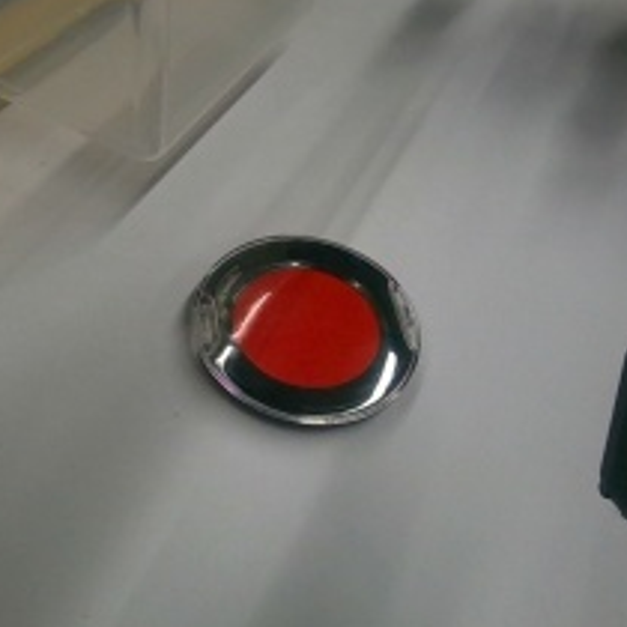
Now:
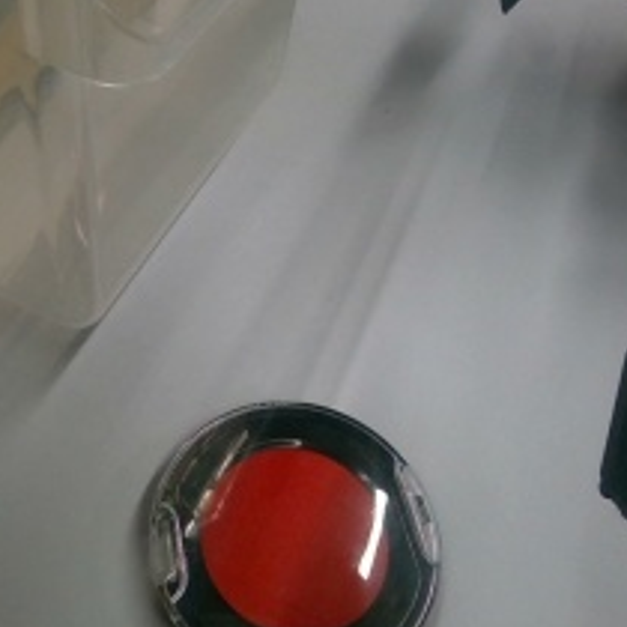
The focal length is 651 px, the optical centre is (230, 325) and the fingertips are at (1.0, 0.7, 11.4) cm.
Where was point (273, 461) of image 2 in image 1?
[293, 276]
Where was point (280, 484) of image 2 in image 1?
[298, 291]
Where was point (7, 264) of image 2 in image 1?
[102, 123]
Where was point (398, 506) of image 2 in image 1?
[389, 311]
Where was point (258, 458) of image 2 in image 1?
[282, 273]
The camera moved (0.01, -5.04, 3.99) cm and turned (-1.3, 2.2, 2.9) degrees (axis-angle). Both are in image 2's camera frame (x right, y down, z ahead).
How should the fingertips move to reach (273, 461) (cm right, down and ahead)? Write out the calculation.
Match in image 1: (293, 276)
Lens distortion: small
Without the rotation = (293, 276) rotated by (1.3, -2.2, -2.9) degrees = (265, 259)
Parallax in y = 259 − 461 = -202 px
Pixels from centre = 259 − 325 = -66 px
Depth = (focal length × move down − pixels from centre × move ahead) ÷ parallax = (651 × (-5.04) − (-66) × 3.99) ÷ (-202) = (-3281.04 − (-263.34)) ÷ (-202) = -3017.7 ÷ (-202) = 14.9 cm
Right of the camera = (x − centre x) × depth ÷ focal length = (273 − 230) × 14.9 ÷ 651 = 1.0 cm
Down from the camera = (y − centre y) × depth ÷ focal length = (461 − 325) × 14.9 ÷ 651 = 3.1 cm
From the fingertips = (right, down, depth) − fingertips = (1.0, 3.1, 14.9) − (1.0, 0.7, 11.4) = (0.0, 2.4, 3.5) cm
Between the fingers? no
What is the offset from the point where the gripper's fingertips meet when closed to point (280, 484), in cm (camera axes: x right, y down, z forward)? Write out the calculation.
Match in image 1: (298, 291)
Lens distortion: small
Without the rotation = (298, 291) rotated by (1.3, -2.2, -2.9) degrees = (271, 274)
Parallax in y = 274 − 484 = -210 px
Pixels from centre = 274 − 325 = -51 px
Depth = (focal length × move down − pixels from centre × move ahead) ÷ parallax = (651 × (-5.04) − (-51) × 3.99) ÷ (-210) = (-3281.04 − (-203.49)) ÷ (-210) = -3077.55 ÷ (-210) = 14.7 cm
Right of the camera = (x − centre x) × depth ÷ focal length = (280 − 230) × 14.7 ÷ 651 = 1.1 cm
Down from the camera = (y − centre y) × depth ÷ focal length = (484 − 325) × 14.7 ÷ 651 = 3.6 cm
From the fingertips = (right, down, depth) − fingertips = (1.1, 3.6, 14.7) − (1.0, 0.7, 11.4) = (0.1, 2.9, 3.3) cm
Between the fingers? no
